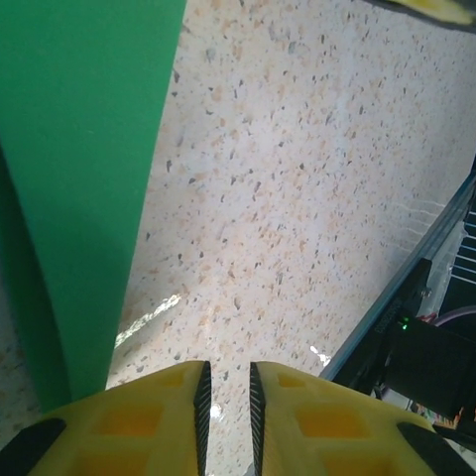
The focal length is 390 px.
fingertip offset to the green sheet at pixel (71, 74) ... left: 2.7 centimetres, up: 6.8 centimetres and forward: 0.1 centimetres
